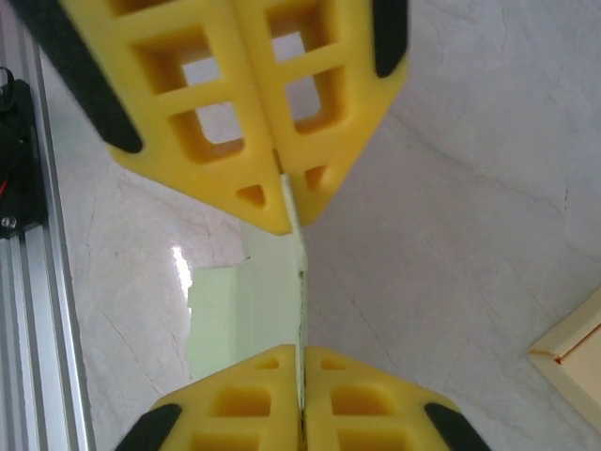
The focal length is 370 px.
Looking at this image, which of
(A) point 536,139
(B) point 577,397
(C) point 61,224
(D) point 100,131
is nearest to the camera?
(D) point 100,131

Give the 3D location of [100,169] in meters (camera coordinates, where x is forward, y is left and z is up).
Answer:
(0.397, 0.211, 0.062)

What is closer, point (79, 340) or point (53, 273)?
point (79, 340)

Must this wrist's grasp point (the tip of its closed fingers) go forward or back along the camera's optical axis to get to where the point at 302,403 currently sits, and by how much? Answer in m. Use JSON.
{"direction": "back", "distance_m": 0.026}

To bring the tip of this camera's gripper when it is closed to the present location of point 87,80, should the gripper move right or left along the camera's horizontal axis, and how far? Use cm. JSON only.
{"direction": "left", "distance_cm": 3.1}

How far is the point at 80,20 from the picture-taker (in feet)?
0.152

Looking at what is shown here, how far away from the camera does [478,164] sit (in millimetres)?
319

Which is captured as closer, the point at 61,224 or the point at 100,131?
the point at 100,131

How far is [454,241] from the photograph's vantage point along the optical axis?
12.03 inches

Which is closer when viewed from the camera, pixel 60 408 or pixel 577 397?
pixel 577 397

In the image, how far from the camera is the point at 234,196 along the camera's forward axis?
7.0 cm

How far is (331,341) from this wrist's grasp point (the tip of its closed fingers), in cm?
22.1

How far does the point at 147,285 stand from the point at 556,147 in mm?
383

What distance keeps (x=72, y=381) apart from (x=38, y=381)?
0.037 meters

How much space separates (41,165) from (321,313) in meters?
0.357

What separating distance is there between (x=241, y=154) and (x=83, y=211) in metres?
0.388

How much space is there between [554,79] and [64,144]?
504 mm

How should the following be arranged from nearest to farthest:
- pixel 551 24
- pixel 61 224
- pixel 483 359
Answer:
1. pixel 483 359
2. pixel 551 24
3. pixel 61 224

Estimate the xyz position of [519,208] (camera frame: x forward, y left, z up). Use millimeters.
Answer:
(302, -185, 15)

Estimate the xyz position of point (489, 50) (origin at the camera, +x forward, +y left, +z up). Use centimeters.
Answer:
(34.6, -18.3, 16.7)

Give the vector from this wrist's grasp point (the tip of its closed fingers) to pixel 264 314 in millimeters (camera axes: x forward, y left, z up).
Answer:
(227, 29, -41)

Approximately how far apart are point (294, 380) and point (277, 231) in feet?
0.098

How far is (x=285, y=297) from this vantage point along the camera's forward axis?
0.319 metres

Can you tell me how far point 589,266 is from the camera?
0.281m

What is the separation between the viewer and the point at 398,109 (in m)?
0.348

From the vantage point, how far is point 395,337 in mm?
294

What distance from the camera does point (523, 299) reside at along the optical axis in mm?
284
